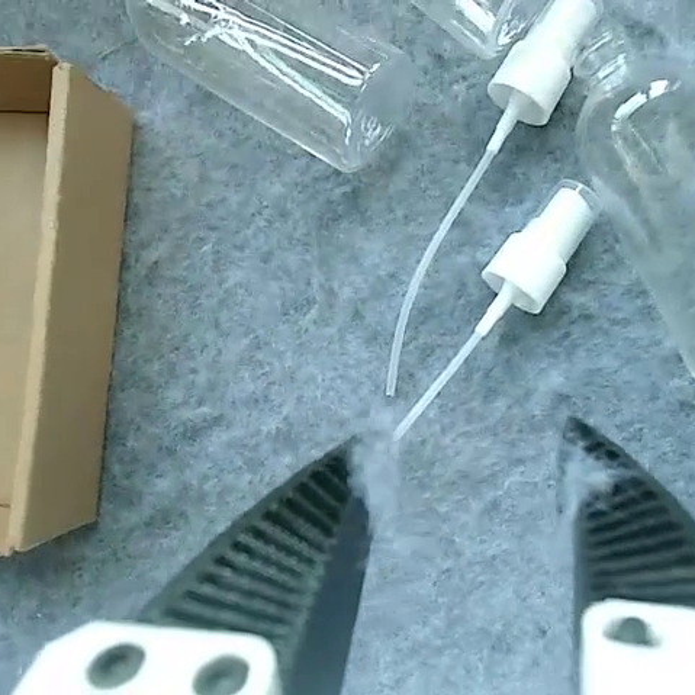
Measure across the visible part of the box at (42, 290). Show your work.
Real size ≈ 15.8 cm
Edges: (42, 50), (42, 543)
Size in the image = 543 − 50 = 493 px
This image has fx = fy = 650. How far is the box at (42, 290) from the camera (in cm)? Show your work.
Depth = focal length × real size ÷ size in the image = 650 × 15.8 ÷ 493 = 20.8 cm
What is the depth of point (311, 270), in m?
0.234
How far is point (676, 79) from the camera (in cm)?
21.9
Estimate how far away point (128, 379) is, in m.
0.243
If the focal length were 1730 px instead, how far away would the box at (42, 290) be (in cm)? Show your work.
Depth = focal length × real size ÷ size in the image = 1730 × 15.8 ÷ 493 = 55.4 cm
